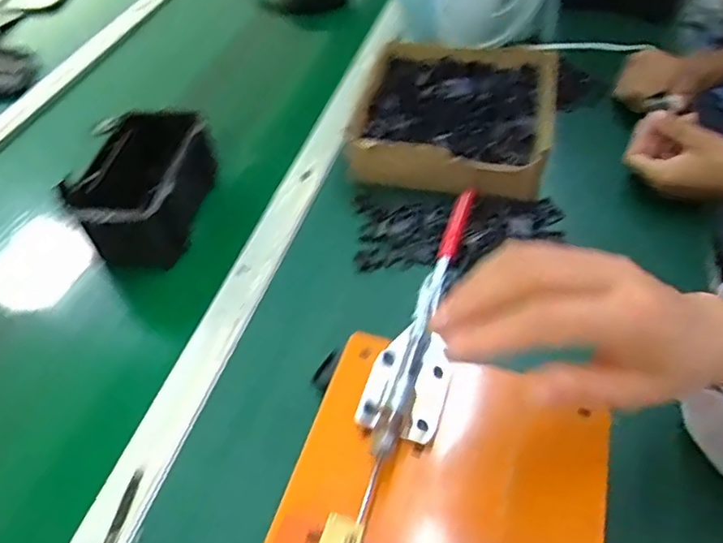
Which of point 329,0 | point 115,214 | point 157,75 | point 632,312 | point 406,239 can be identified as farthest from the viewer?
point 157,75

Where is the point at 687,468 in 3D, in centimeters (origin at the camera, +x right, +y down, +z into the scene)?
(23.0, 13.9, 41.8)

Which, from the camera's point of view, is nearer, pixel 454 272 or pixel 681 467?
pixel 681 467

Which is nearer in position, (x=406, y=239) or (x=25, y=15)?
(x=406, y=239)

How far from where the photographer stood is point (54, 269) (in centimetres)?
145.1

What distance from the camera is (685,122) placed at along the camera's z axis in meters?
0.581

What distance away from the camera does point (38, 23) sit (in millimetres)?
1012

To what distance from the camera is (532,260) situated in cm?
28.9

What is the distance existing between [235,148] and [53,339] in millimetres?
735

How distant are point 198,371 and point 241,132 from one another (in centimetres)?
63.6

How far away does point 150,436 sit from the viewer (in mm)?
468

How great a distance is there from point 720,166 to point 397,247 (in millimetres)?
301

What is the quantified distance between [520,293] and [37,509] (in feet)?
4.902

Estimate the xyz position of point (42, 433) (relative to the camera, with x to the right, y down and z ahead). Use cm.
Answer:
(-76.9, 39.1, 139.0)

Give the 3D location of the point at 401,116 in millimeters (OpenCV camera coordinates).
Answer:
(46, -180, 673)

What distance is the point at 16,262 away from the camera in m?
1.408

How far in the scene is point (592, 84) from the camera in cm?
78.7

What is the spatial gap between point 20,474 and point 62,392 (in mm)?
208

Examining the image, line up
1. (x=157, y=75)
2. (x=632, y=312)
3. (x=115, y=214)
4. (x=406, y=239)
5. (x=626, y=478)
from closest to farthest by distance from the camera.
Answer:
(x=632, y=312), (x=626, y=478), (x=115, y=214), (x=406, y=239), (x=157, y=75)

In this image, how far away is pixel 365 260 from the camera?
1.866 ft

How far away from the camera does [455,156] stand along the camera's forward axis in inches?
22.75

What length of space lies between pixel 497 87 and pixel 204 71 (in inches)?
20.89
